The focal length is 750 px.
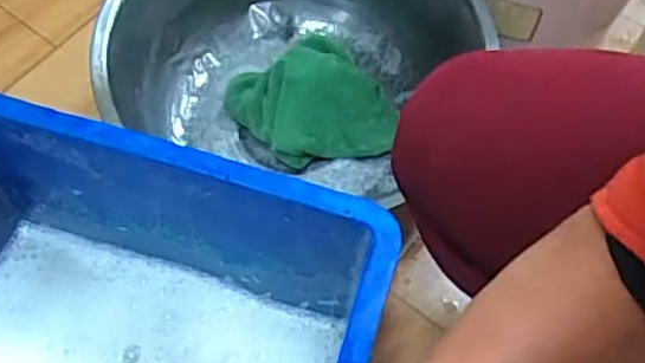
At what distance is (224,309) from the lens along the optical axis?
26.13 inches

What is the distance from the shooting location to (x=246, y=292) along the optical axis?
2.173 ft

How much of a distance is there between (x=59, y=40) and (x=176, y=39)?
16.1 centimetres

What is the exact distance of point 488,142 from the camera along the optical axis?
45.6cm

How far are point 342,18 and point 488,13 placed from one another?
0.606 feet

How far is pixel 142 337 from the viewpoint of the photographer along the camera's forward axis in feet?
2.138

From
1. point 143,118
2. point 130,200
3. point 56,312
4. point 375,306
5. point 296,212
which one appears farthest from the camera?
point 143,118

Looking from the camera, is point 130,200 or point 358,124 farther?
point 358,124

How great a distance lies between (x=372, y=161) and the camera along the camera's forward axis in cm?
78.7

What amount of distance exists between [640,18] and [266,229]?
621 mm

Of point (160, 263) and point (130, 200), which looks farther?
point (160, 263)

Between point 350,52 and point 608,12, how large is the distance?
273 mm

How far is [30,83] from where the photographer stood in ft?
2.784

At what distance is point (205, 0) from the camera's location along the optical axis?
829mm

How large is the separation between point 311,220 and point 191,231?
0.130m

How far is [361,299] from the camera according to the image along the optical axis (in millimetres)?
471

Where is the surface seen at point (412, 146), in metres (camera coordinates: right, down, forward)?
(0.056, -0.022, 0.475)

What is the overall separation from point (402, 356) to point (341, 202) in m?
0.262

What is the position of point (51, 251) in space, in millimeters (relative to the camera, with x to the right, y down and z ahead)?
(-249, 64, 683)

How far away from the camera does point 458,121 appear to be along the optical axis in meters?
0.450

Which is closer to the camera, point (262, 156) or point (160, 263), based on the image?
point (160, 263)

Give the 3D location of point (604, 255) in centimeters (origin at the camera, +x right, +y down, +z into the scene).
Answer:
(10.5, 2.8, 28.6)

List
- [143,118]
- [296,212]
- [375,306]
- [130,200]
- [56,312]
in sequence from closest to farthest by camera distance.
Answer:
[375,306] < [296,212] < [130,200] < [56,312] < [143,118]
